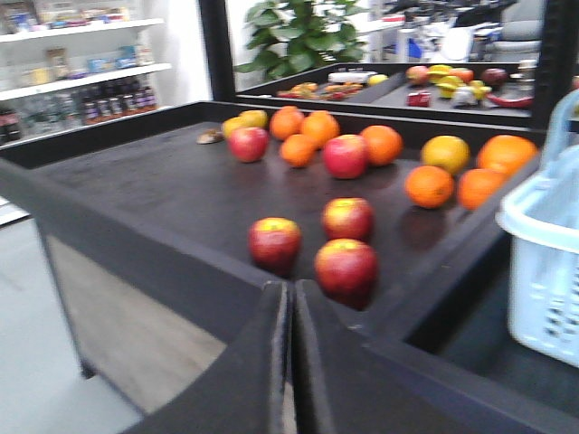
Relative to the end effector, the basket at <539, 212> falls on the right.
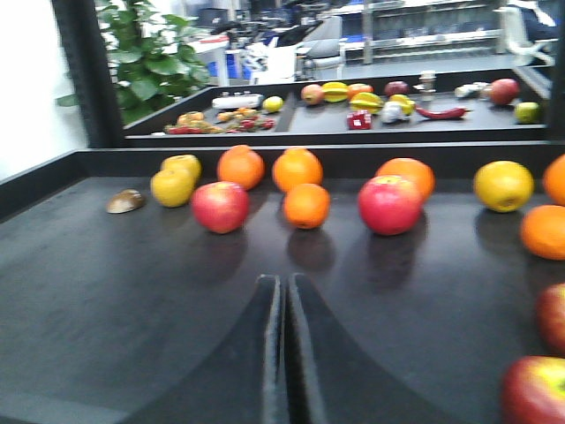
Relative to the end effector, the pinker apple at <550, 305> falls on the right.
